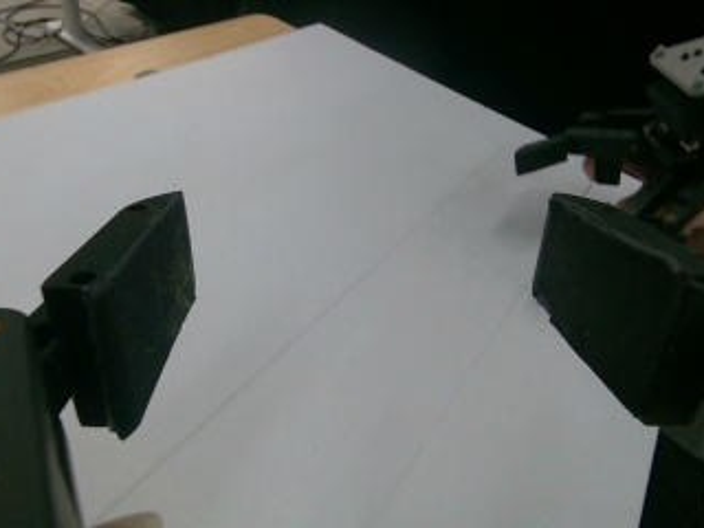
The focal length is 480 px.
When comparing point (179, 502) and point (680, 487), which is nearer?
point (179, 502)

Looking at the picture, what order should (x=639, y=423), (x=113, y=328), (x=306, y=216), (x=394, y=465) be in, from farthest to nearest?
1. (x=306, y=216)
2. (x=639, y=423)
3. (x=394, y=465)
4. (x=113, y=328)

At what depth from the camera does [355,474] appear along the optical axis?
23.4 cm

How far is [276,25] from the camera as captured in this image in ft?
2.156

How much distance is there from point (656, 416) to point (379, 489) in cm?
17.5

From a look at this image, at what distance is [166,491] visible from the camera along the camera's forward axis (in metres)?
0.208

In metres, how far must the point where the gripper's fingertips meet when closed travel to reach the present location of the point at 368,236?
0.252

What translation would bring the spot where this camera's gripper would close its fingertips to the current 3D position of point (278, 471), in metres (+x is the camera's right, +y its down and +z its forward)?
(-0.036, 0.104, 0.118)

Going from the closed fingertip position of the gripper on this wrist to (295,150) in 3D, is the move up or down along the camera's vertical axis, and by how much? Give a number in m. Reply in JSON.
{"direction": "up", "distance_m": 0.094}

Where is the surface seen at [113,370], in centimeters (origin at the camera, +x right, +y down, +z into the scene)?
(-3.8, 1.7, 7.4)

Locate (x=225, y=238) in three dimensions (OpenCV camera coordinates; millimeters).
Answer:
(-87, -17, 324)

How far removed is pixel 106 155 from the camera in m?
0.357

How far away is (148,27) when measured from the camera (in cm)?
201.8

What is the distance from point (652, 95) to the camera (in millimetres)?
331

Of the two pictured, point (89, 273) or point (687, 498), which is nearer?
point (89, 273)

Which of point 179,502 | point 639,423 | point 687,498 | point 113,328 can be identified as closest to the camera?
point 113,328

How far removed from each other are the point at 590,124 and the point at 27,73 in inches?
20.19

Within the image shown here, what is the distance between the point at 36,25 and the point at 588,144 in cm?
225.9

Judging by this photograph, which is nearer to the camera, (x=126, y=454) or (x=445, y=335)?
(x=126, y=454)

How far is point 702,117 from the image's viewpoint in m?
0.306

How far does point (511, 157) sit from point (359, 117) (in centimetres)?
16.2

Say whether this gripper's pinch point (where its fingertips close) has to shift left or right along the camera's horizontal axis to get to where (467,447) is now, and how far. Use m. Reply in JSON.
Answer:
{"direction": "right", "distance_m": 0.061}

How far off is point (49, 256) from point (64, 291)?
0.836 ft

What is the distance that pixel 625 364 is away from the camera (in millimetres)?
85

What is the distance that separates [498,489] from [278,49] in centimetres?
50.6

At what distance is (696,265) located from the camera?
7.7 centimetres

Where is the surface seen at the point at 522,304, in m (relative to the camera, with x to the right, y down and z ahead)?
(0.122, 0.029, 0.346)
